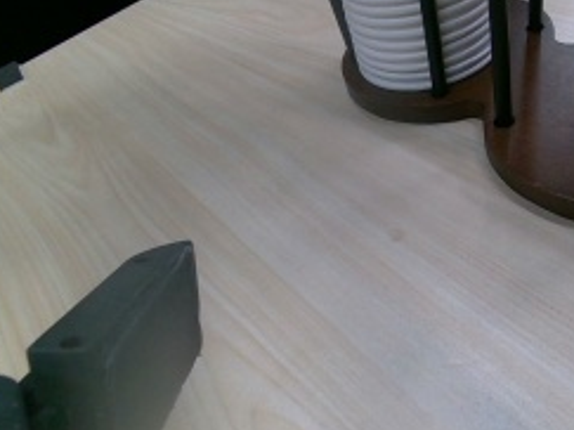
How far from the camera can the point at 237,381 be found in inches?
6.83

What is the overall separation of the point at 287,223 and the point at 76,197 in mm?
134

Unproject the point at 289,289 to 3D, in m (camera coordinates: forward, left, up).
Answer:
(0.194, -0.001, -0.028)

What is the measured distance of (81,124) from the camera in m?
0.354

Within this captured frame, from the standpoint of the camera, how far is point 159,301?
83 mm

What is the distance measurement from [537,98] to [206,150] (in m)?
0.166

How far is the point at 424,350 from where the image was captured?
156 mm

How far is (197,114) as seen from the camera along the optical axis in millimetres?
312

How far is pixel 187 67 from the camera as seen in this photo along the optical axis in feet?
1.186

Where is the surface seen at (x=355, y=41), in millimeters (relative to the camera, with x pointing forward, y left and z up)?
(245, -33, 83)

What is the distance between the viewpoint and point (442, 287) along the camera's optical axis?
17.0 cm

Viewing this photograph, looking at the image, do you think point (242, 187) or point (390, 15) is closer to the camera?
point (390, 15)

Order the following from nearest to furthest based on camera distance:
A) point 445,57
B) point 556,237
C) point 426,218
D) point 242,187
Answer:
point 556,237 < point 426,218 < point 445,57 < point 242,187

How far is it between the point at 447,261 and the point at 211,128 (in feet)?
0.546

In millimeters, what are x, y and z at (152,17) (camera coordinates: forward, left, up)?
(454, 111, 166)

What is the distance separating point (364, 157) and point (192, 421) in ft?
0.432

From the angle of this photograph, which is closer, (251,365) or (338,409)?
(338,409)

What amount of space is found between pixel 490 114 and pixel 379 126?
2.17 inches

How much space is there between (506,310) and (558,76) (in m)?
0.115

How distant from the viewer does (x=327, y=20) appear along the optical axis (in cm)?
34.7

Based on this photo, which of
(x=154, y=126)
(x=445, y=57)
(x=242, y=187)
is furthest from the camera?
(x=154, y=126)

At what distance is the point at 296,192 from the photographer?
23.2 centimetres

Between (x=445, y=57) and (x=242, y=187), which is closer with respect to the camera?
(x=445, y=57)
